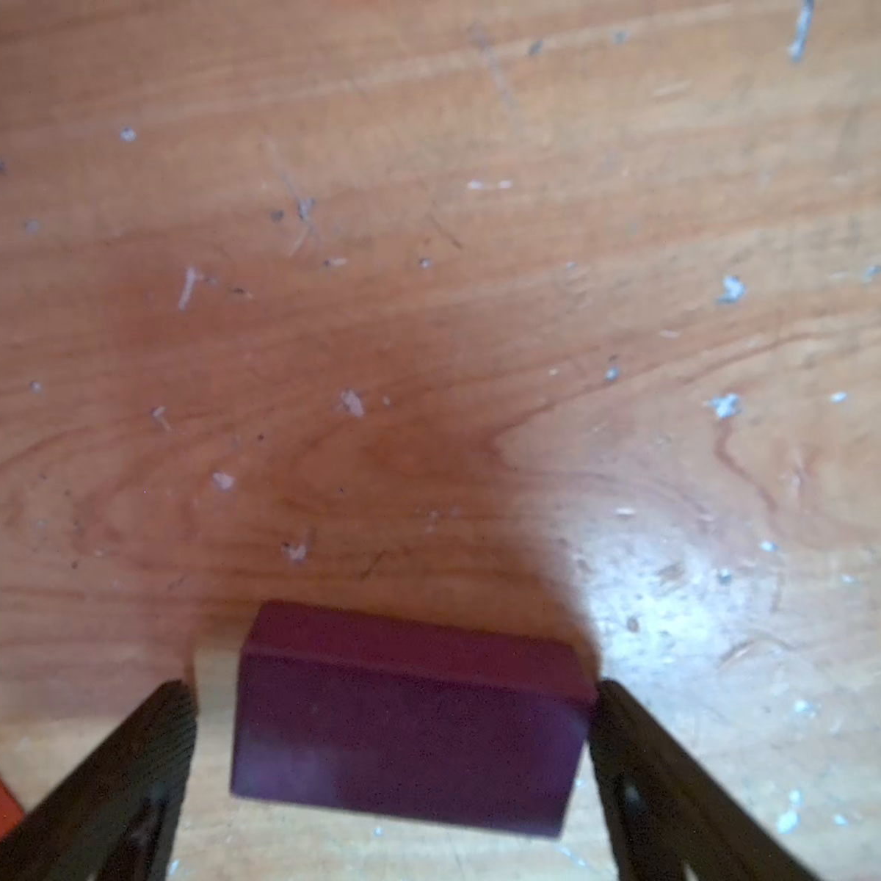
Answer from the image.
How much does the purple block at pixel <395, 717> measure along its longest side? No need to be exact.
roughly 6 centimeters
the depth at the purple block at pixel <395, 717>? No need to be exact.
roughly 8 centimeters
